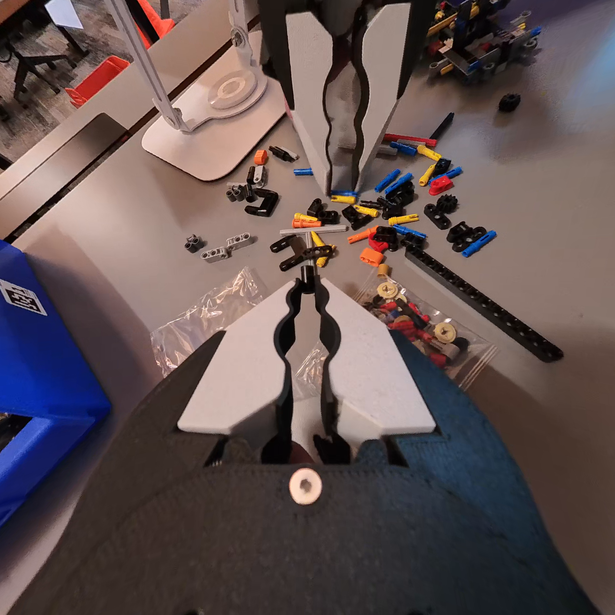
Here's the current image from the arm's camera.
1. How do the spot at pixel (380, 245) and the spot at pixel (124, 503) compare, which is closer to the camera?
the spot at pixel (124, 503)
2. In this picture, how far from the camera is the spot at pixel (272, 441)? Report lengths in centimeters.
15.6 cm
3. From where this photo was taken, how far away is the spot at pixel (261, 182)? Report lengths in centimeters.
24.3 cm
